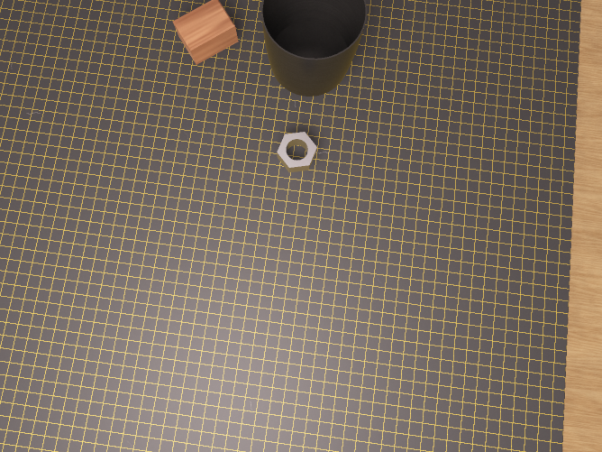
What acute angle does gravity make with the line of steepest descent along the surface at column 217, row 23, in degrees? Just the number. 90
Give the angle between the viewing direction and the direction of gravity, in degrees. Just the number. 9
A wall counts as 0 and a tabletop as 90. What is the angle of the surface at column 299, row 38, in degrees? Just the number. 90
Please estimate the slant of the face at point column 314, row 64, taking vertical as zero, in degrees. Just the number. 0
